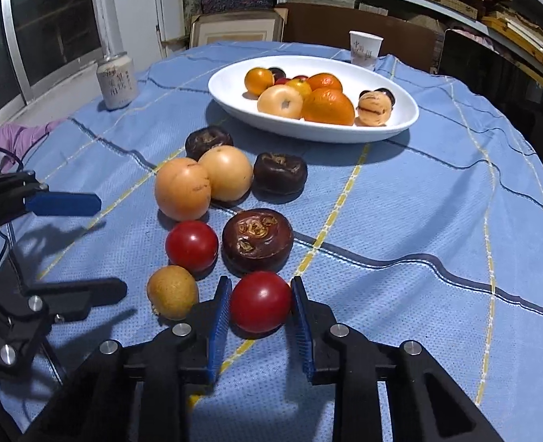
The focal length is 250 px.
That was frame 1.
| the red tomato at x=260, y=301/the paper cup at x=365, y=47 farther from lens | The paper cup |
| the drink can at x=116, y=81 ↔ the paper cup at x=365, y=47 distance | 46.4 centimetres |
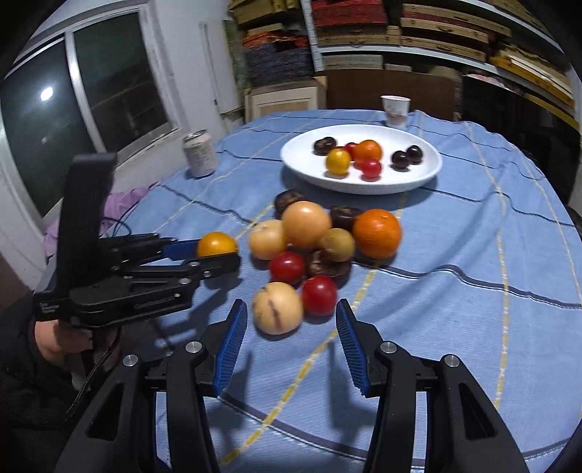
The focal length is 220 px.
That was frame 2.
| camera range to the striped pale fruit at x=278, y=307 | 15.2 centimetres |
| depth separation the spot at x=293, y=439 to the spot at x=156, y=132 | 99.7 centimetres |
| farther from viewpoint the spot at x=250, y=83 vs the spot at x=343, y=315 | The spot at x=250, y=83 |
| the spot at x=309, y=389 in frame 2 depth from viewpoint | 12.9 centimetres |
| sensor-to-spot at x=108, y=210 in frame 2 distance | 65.4 centimetres |
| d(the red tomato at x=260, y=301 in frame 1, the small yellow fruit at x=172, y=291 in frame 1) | 4.3 centimetres |
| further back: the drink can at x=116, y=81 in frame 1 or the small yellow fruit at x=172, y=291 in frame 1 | The drink can |
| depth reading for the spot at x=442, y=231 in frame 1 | 15.4 centimetres |
